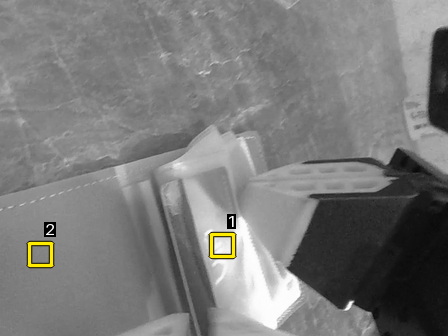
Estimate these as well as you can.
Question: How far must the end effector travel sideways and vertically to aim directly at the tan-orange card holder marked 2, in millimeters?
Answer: Shift 46 mm left and 17 mm up.

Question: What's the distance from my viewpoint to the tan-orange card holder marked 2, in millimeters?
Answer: 96 mm, roughly.

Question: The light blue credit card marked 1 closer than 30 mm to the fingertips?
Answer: No.

